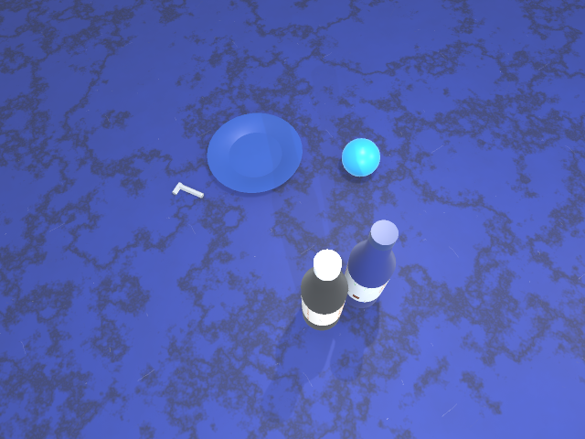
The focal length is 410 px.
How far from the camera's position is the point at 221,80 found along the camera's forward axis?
85.5 cm

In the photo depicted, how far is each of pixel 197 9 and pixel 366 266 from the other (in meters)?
0.768

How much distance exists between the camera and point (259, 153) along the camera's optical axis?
77.0 centimetres

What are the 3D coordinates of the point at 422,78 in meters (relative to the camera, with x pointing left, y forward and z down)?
(-0.266, 0.839, -0.288)

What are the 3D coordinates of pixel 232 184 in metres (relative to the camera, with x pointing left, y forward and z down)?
(0.107, 0.733, -0.063)

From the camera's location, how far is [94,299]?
0.666 meters

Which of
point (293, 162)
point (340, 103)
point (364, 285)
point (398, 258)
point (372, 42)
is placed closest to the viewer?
point (364, 285)

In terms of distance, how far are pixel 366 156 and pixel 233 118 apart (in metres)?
0.275

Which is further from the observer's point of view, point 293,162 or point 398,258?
point 293,162

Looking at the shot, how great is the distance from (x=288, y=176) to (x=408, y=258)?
0.820ft

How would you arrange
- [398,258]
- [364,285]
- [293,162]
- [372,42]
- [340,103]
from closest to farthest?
[364,285]
[398,258]
[293,162]
[340,103]
[372,42]

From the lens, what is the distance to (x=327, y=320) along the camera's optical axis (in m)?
0.566

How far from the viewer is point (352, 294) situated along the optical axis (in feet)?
1.955

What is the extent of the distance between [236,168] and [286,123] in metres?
0.130

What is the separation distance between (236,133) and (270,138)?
0.066 metres

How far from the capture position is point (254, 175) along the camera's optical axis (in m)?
0.750

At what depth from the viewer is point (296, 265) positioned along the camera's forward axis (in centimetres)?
67.9

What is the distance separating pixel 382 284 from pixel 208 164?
1.284 feet

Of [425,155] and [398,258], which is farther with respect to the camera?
[425,155]

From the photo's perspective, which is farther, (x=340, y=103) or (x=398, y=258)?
(x=340, y=103)

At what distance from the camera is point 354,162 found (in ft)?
2.287

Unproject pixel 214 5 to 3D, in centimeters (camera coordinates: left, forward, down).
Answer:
(18.1, 95.4, -49.7)

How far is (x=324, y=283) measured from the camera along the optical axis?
1.493 ft
